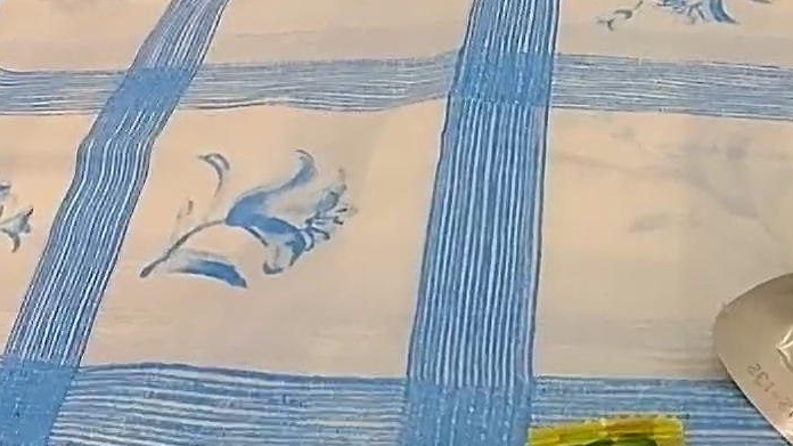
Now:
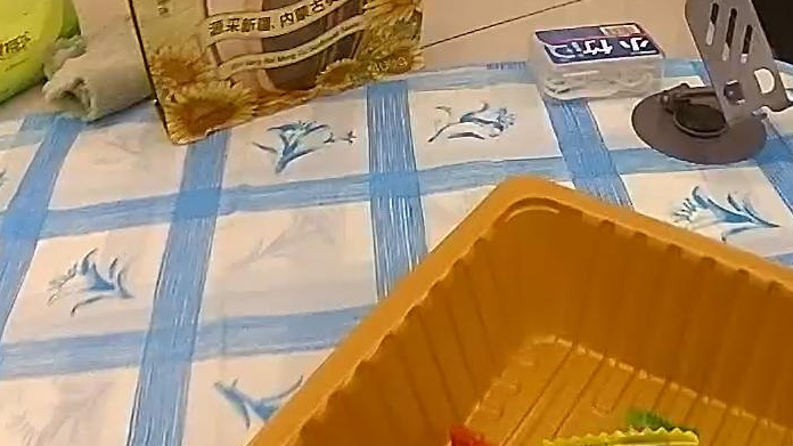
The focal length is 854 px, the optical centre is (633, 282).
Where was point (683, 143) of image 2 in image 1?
out of view
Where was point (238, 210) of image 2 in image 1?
out of view
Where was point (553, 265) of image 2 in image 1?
out of view
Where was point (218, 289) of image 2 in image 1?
out of view
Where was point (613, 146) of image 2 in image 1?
out of view
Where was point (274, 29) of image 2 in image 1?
out of view
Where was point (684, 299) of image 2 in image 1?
out of view
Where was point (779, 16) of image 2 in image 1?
out of view
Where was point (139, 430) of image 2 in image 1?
out of view
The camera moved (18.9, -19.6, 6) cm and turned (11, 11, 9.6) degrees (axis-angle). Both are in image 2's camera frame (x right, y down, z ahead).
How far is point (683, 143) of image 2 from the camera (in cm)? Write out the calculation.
Match in image 1: out of view, so can't triangulate
Estimated depth: about 53.8 cm
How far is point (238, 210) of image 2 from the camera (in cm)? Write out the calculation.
Match in image 1: out of view, so can't triangulate
Estimated depth: about 45.0 cm
